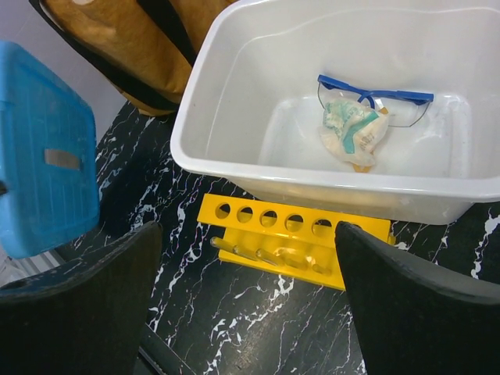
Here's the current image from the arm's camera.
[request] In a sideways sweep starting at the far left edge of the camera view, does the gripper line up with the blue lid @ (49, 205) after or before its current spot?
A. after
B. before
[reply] B. before
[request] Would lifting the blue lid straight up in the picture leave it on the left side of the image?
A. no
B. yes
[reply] B. yes
